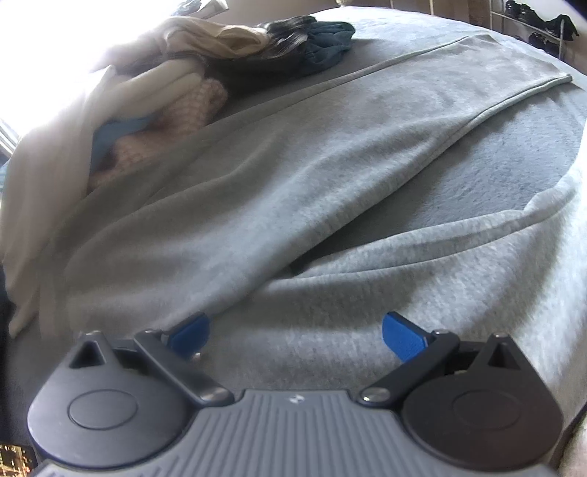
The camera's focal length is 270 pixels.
Input: From where this photo was taken, how far away is the grey sweatpants @ 301,176?
Output: Seen from the camera, the grey sweatpants @ 301,176 lies at a depth of 219 mm.
Input: Check whether pixel 455,211 lies at a greater depth than pixel 101,88. Write 1 for yes and 0 for no.
Output: 0
Input: From where the camera is, is pixel 258,112 the more distant one compared to pixel 252,381? Write 1 for yes and 0 for no.
Output: 1
